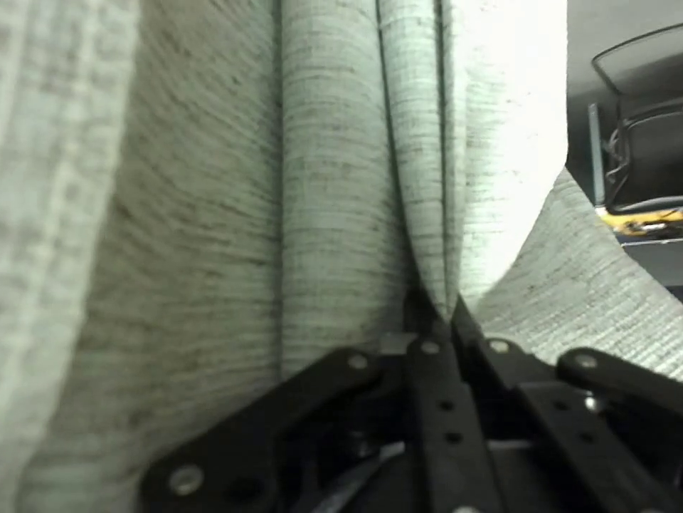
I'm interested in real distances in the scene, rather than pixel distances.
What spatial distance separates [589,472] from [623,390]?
38mm

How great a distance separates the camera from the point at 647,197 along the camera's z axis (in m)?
3.294

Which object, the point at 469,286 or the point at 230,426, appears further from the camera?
the point at 469,286

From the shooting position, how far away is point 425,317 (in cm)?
14.7

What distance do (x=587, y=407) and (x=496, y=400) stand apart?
2.1 cm

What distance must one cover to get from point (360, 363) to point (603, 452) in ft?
0.170

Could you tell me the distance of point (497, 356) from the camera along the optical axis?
124 mm

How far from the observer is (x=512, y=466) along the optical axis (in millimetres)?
91

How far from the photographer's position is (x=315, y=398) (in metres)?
0.106

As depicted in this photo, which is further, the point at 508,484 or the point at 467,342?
the point at 467,342

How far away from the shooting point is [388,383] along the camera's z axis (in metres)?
0.122

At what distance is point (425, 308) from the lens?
0.151 metres

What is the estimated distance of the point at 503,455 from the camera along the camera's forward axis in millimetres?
94

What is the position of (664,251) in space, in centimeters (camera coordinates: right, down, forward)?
(268.4, -4.4, 437.3)

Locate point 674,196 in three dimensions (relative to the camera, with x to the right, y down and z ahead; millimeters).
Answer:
(1996, -362, 3164)

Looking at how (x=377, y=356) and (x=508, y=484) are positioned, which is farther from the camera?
(x=377, y=356)

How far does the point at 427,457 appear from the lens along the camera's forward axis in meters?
0.084

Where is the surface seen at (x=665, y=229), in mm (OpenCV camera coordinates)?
(2528, -214, 4110)

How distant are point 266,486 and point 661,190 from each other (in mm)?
3733

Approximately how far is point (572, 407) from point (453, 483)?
0.113 ft
